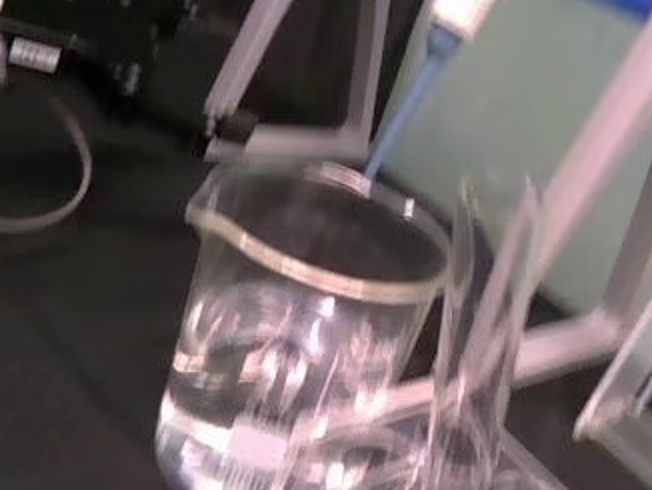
As for the spot at [159, 377] and the spot at [261, 453], the farther away is the spot at [159, 377].
Looking through the camera, the spot at [555, 39] is about 88.8 centimetres away.
The direct distance between the spot at [311, 63] and the spot at [175, 395] works out to 79.0 centimetres.
The spot at [187, 321] is at a depth of 29.1 centimetres.
